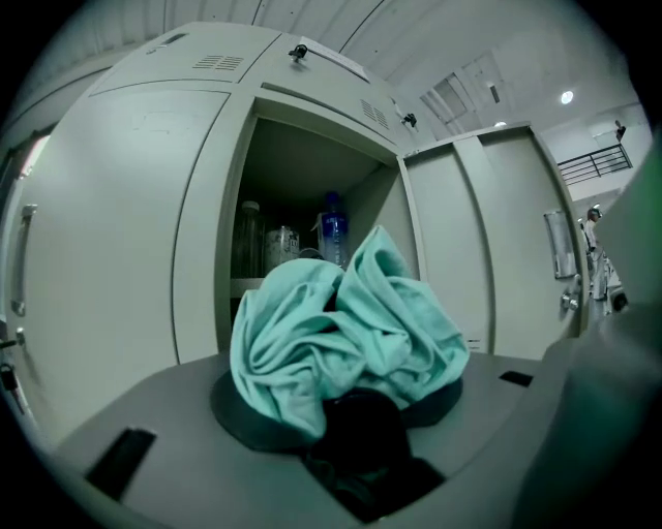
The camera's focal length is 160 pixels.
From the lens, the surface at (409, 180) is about 0.235 meters away.
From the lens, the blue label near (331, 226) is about 0.381 meters away.
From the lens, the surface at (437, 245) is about 0.213 meters away.
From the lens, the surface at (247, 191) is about 0.339 meters away.
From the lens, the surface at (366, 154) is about 0.235 meters away.
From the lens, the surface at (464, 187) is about 0.180 meters away.
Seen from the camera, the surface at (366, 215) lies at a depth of 0.344 meters.
